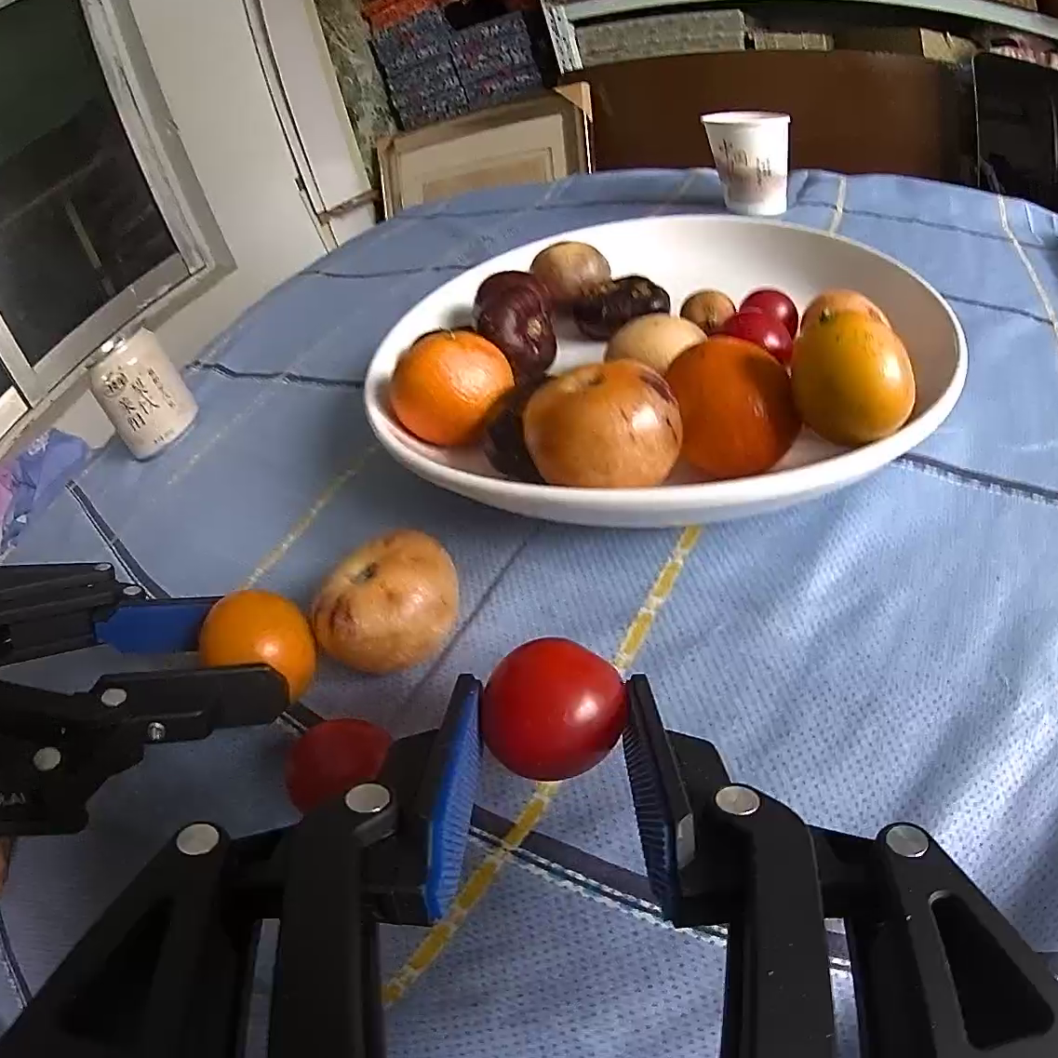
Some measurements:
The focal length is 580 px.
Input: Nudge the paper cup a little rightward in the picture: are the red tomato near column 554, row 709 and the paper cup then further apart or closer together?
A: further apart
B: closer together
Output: A: further apart
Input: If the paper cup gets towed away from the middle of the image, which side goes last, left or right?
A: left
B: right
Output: A: left
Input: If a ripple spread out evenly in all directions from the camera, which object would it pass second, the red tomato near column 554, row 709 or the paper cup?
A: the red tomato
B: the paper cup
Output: B: the paper cup
